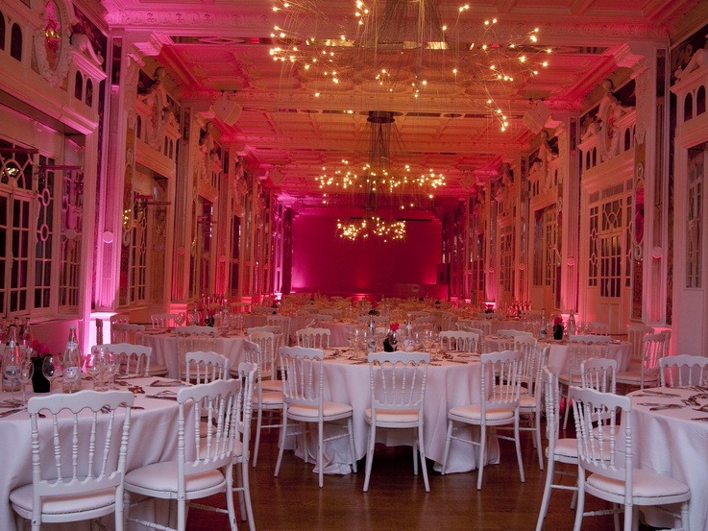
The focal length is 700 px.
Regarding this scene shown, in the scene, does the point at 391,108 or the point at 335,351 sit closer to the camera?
the point at 335,351

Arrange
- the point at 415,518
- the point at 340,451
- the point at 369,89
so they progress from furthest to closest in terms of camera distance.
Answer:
the point at 369,89, the point at 340,451, the point at 415,518

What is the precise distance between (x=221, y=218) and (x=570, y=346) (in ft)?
37.0

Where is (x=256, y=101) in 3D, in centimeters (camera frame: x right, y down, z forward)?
(-187, -314, 1342)

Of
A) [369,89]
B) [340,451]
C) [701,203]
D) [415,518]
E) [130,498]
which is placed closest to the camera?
[130,498]

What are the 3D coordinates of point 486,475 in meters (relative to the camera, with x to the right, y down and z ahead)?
(1.08, 1.71, 5.65)

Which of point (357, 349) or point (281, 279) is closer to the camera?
point (357, 349)

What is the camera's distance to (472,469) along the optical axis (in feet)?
19.0

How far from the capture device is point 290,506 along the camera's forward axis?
4812 mm

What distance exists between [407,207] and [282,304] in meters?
15.0

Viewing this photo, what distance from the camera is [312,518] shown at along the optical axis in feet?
15.0

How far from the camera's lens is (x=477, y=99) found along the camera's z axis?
39.4 ft

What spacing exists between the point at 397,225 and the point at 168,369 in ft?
44.5

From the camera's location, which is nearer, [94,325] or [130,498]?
[130,498]

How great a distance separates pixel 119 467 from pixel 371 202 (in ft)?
39.8

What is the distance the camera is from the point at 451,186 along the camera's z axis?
24.7 meters

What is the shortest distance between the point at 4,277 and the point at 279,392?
129 inches

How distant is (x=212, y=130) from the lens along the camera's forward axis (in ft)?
50.2

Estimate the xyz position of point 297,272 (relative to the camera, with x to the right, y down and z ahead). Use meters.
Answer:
(-2.71, 0.32, 33.63)

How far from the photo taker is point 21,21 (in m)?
7.01

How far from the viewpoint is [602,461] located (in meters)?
3.69

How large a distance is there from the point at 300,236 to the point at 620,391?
2647cm

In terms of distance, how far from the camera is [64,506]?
10.6 ft
